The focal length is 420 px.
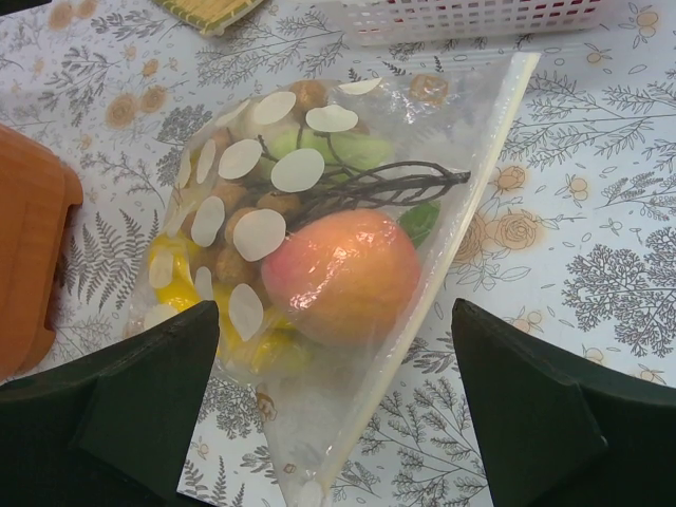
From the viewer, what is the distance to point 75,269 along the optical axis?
0.413 m

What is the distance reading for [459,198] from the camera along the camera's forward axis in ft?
0.687

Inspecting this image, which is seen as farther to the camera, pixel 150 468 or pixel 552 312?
pixel 552 312

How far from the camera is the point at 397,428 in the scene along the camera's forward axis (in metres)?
0.294

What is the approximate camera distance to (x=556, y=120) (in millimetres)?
299

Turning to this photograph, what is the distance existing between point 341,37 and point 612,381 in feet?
1.204

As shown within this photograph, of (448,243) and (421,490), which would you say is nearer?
(448,243)

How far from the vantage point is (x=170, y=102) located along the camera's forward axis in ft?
1.361

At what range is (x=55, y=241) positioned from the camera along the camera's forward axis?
39.6cm

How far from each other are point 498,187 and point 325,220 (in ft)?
0.532

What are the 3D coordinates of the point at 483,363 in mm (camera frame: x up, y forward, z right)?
(-30, 119, 42)

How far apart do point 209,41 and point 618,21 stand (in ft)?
1.167

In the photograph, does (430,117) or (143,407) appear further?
(430,117)

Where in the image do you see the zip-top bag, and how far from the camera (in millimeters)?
(318,202), 209 millimeters

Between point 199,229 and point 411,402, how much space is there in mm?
187

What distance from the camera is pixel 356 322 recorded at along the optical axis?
19.3cm

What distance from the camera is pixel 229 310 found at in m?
0.215

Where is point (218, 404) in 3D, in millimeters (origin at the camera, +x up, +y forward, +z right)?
(-120, 339, -99)
